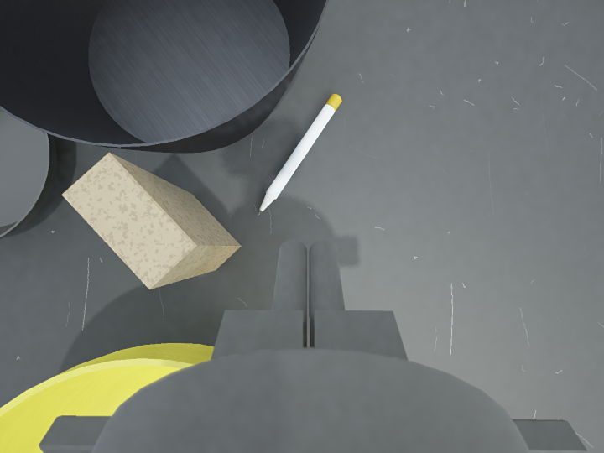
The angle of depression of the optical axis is 86 degrees.
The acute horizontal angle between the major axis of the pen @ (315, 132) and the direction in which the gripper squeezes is 57 degrees.
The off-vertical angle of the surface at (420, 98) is 90 degrees.
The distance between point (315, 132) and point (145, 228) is 13.1 cm.
